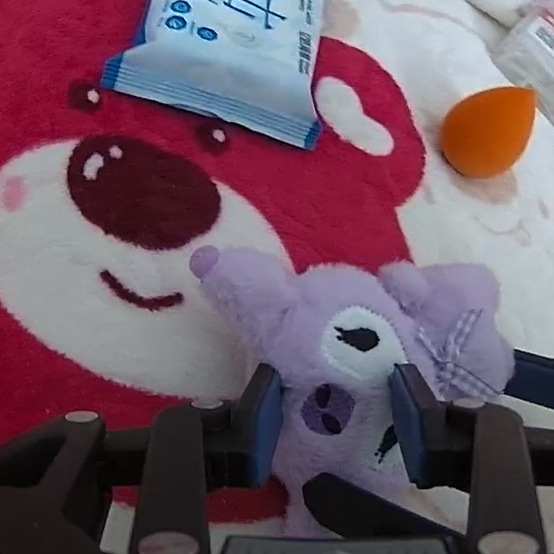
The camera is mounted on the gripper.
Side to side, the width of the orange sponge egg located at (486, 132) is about 4.2 centimeters.
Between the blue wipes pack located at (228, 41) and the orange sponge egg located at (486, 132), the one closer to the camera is the blue wipes pack.
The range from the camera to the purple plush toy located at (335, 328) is 15.6 centimeters.
